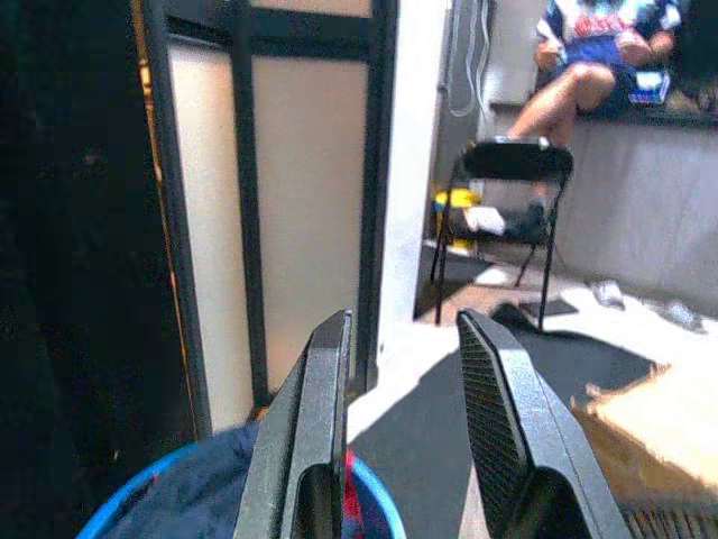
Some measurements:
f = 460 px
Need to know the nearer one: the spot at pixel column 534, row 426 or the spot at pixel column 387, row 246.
The spot at pixel column 534, row 426.
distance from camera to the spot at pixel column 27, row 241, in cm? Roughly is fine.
37 cm.
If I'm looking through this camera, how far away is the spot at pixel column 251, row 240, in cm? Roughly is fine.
108 cm.
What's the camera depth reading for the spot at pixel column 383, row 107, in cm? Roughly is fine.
109 cm.
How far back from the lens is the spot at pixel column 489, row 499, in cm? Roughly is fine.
8 cm.
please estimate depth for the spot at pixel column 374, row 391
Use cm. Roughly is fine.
143 cm.
